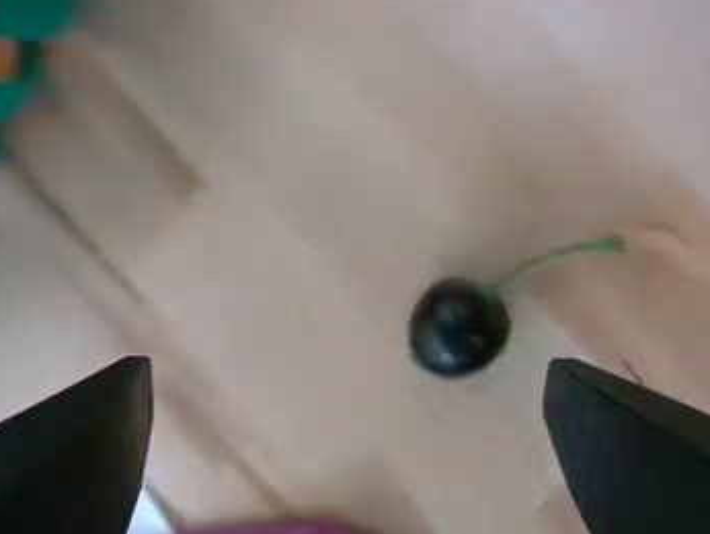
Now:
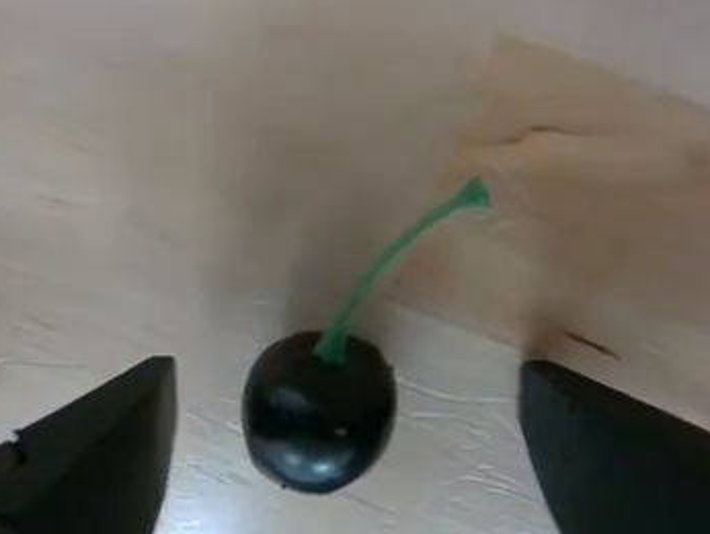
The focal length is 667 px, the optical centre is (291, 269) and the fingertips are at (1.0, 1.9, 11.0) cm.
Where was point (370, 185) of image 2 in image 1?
[557, 214]
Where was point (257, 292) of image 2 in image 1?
[457, 247]
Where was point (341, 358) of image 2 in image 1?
[490, 301]
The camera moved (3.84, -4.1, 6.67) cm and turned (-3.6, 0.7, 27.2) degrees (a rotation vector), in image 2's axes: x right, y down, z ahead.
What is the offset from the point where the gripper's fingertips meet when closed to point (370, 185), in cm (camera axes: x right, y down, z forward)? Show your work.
Match in image 1: (557, 214)
Lens distortion: small
With the camera's turn undone = (557, 214) rotated by (3.6, -0.7, -27.2) degrees = (487, 58)
Shift in y = 58 - 185 = -127 px
Pixels from centre = 58 - 269 = -211 px
Depth = (focal length * move down - pixels from centre * move ahead) / shift = (667 * (-4.1) - (-211) * 6.67) / (-127) = (-2734.7 - (-1407.37)) / (-127) = -1327.33 / (-127) = 10.5 cm
Right of the camera = (x - centre x) * depth / focal length = (370 - 291) * 10.5 / 667 = 1.2 cm
Down from the camera = (y - centre y) * depth / focal length = (185 - 269) * 10.5 / 667 = -1.3 cm
Offset = (right, down, depth) - fingertips = (1.2, -1.3, 10.5) - (1.0, 1.9, 11.0) = (0.2, -3.2, -0.5) cm
If I closed now, would that point be between the fingertips? no
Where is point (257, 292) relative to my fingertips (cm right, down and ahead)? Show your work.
Match in image 1: (457, 247)
Lens distortion: small
With the camera's turn undone = (457, 247) rotated by (3.6, -0.7, -27.2) degrees = (412, 135)
Shift in y = 135 - 292 = -157 px
Pixels from centre = 135 - 269 = -134 px
Depth = (focal length * move down - pixels from centre * move ahead) / shift = (667 * (-4.1) - (-134) * 6.67) / (-157) = (-2734.7 - (-893.78)) / (-157) = -1840.92 / (-157) = 11.7 cm
Right of the camera = (x - centre x) * depth / focal length = (257 - 291) * 11.7 / 667 = -0.6 cm
Down from the camera = (y - centre y) * depth / focal length = (292 - 269) * 11.7 / 667 = 0.4 cm
Offset = (right, down, depth) - fingertips = (-0.6, 0.4, 11.7) - (1.0, 1.9, 11.0) = (-1.6, -1.5, 0.7) cm
If I closed now, would that point be between the fingertips? maybe
